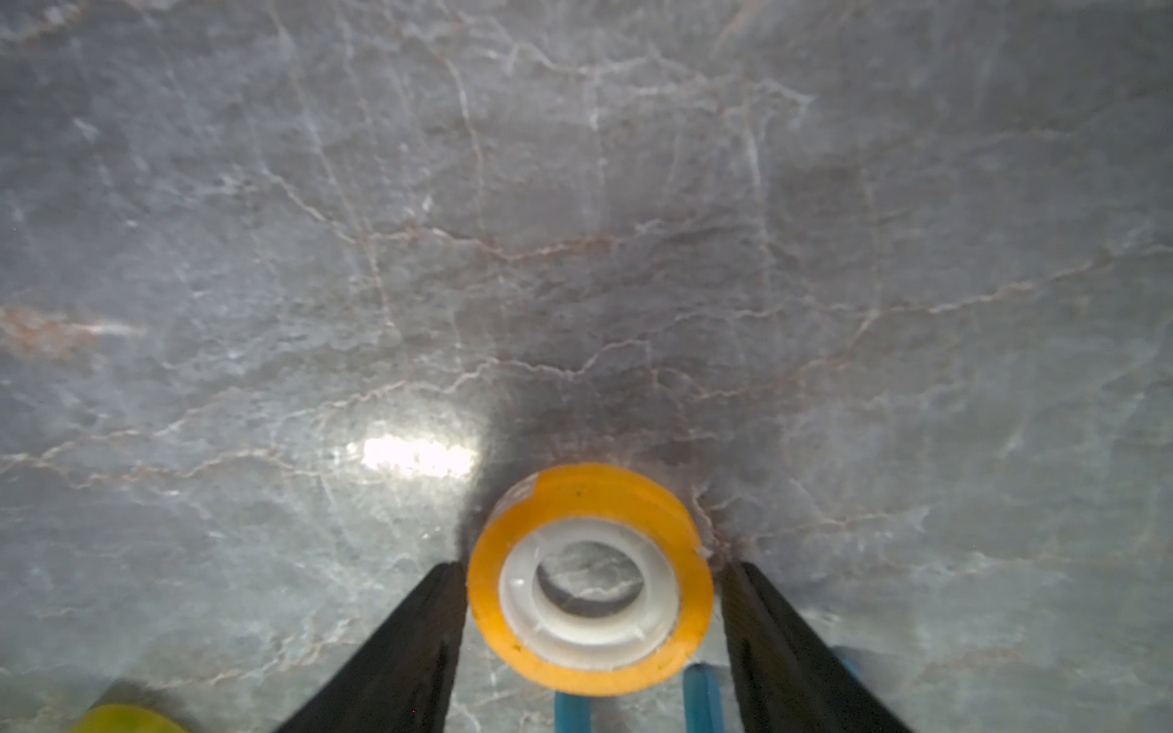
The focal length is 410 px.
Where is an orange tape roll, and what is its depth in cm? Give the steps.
Position in the image: (588, 502)
Edges: (485, 527), (703, 636)
Span in the image = √((703 - 485)² + (636 - 527)²) = 244 px
True span ≈ 5.3 cm
Depth = focal length × true span / span in the image = 410 × 5.3 / 244 = 8.9 cm
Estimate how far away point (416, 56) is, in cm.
7.1
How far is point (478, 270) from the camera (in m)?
0.080
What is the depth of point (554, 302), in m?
0.081
